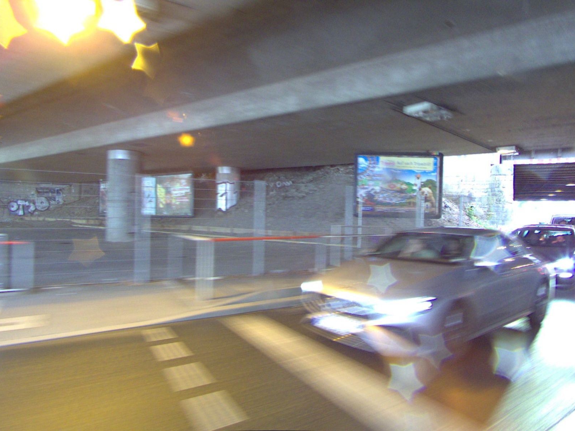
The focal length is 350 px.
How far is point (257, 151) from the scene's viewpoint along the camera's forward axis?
1708 centimetres

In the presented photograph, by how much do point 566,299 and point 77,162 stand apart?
79.0 ft

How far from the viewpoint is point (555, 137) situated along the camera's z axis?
1363cm

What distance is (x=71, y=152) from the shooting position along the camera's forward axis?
1794 cm

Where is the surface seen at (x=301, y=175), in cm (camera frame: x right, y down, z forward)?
(97, -273, 2491)

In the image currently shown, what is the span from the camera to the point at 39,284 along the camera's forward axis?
6.39m

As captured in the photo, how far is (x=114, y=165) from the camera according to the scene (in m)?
16.5

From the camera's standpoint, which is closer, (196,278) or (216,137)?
(196,278)

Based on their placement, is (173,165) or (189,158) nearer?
(189,158)

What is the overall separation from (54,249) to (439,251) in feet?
43.1

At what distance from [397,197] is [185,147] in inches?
396

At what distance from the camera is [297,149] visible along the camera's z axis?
53.6 feet

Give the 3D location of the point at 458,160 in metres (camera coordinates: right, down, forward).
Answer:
(10.30, -3.22, 21.80)

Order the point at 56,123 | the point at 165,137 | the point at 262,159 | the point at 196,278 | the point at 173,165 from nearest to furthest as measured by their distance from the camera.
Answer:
the point at 196,278 → the point at 165,137 → the point at 56,123 → the point at 262,159 → the point at 173,165

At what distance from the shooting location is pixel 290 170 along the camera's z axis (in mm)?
26451

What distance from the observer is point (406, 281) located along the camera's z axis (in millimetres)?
3975

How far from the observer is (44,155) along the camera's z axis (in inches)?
746

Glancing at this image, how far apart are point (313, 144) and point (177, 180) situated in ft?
38.7

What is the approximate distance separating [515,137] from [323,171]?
475 inches

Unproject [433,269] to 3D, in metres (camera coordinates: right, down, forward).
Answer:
(1.68, 0.60, 4.15)

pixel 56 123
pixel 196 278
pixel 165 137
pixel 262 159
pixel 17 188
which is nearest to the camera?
pixel 196 278

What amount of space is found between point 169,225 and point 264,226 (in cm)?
728

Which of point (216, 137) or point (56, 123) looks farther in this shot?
point (56, 123)
